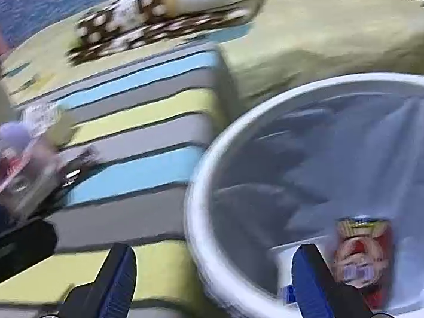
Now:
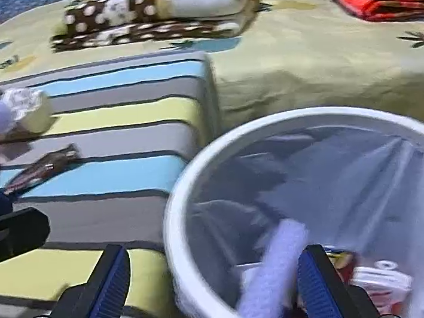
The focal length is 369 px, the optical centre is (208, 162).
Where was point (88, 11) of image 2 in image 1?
[99, 21]
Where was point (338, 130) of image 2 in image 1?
[352, 98]
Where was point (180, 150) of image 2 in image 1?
[199, 140]
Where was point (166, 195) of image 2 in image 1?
[185, 185]
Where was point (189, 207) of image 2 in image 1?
[210, 195]
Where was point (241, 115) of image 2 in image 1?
[261, 99]
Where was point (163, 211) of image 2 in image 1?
[183, 202]
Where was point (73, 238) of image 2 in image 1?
[97, 239]
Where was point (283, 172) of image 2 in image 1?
[305, 148]
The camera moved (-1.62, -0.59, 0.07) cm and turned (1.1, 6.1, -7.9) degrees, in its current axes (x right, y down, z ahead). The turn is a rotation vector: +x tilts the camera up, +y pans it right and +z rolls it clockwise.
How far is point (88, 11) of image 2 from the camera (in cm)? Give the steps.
In image 1: (99, 21)
Lens distortion: too large to triangulate
Estimated depth ≈ 81.9 cm
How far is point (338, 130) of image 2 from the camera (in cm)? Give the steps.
In image 1: (352, 98)
Lens distortion: too large to triangulate
Estimated depth ≈ 32.5 cm
